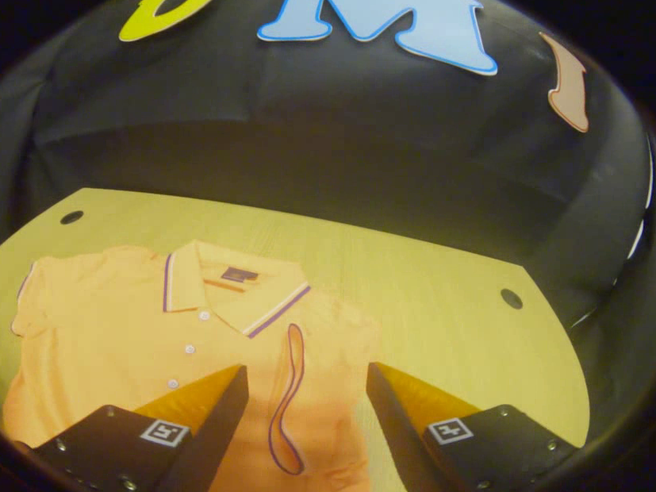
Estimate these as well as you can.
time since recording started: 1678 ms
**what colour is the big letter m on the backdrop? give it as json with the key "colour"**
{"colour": "light blue"}

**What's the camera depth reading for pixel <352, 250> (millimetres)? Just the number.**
394

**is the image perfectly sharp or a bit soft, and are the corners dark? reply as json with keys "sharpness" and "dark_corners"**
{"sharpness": "a bit soft", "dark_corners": true}

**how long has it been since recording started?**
1678 ms

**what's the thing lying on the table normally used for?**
wearing on the upper body

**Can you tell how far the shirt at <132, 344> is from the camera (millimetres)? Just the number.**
164

